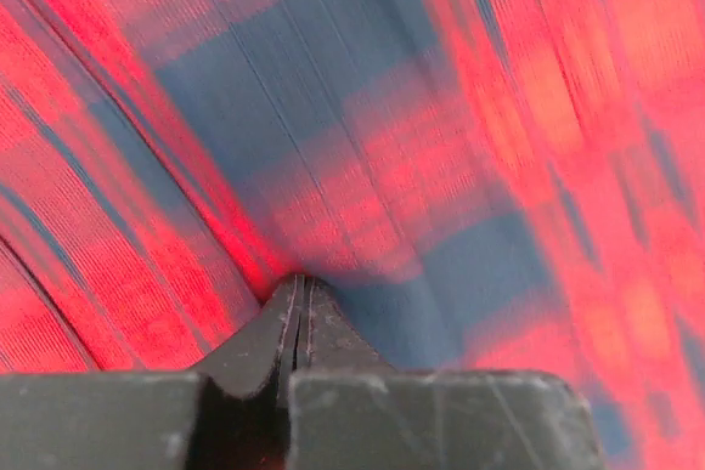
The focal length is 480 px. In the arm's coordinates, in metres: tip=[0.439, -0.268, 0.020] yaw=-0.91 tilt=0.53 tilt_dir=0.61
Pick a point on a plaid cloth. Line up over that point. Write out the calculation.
Plaid cloth: pixel (357, 117)
Spot straight below the gripper: (305, 284)
Gap right in the picture ≈ 0.015 m
Gap up in the picture ≈ 0.052 m
Picture right, in the arm's axes = (cos(yaw), sin(yaw)) = (cos(-0.91), sin(-0.91)) = (0.614, -0.790)
Picture up, in the arm's axes = (-sin(yaw), cos(yaw)) = (0.790, 0.614)
Move = gap right × picture right + gap up × picture up = 0.015 × (0.614, -0.790) + 0.052 × (0.790, 0.614) = (0.050, 0.020) m
Goal = tip + move = (0.439, -0.268) + (0.050, 0.020) = (0.489, -0.248) m
Distance to move = √(0.050² + 0.020²) = 0.054 m
Lined up already (within 0.02 m)? 0.054 ≥ 0.02, so no
